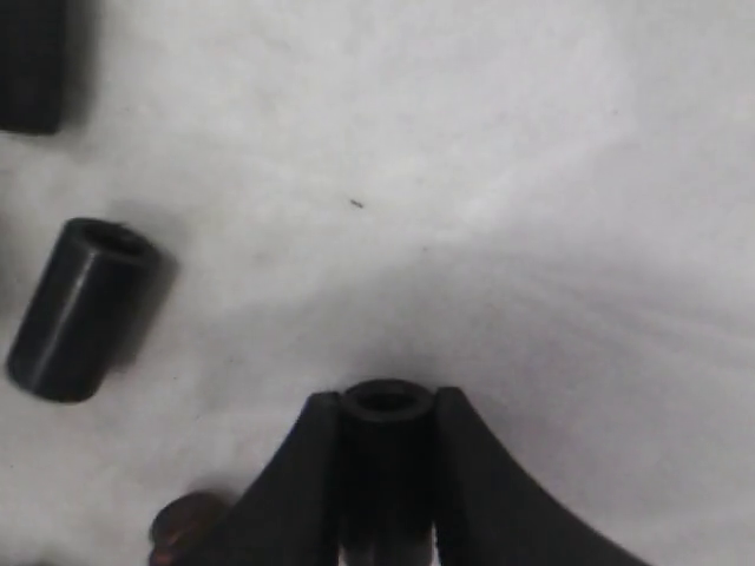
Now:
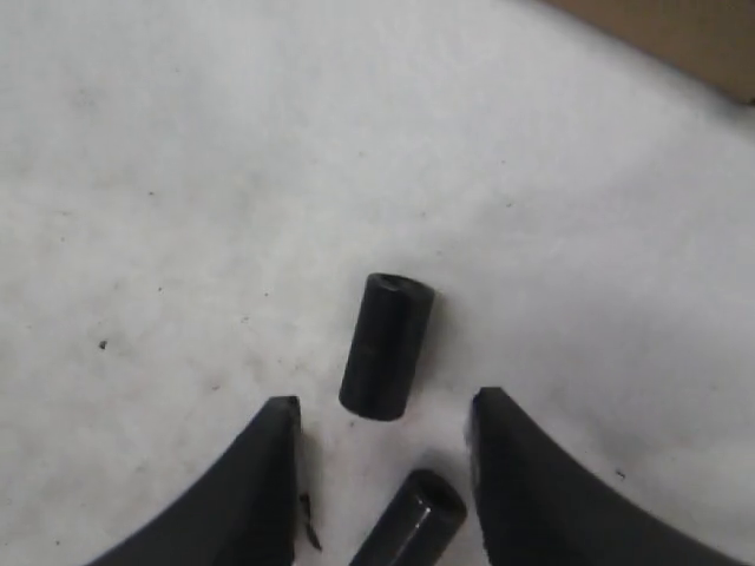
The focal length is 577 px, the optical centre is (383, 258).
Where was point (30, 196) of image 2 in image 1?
out of view
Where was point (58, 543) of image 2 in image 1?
out of view
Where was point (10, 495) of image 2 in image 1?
out of view
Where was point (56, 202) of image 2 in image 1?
out of view
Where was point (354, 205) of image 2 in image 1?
out of view
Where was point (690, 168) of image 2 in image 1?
out of view
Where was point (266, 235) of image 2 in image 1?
out of view
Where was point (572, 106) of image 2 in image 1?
out of view
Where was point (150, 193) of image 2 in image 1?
out of view
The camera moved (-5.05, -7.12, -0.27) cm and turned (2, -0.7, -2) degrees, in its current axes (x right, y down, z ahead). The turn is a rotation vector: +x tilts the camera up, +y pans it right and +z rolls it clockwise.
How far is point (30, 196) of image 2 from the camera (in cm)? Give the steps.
Match in image 1: out of view, so can't triangulate
Estimated depth ≈ 15.1 cm
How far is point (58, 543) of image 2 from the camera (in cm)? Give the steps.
Match in image 1: out of view, so can't triangulate
Estimated depth ≈ 16.1 cm
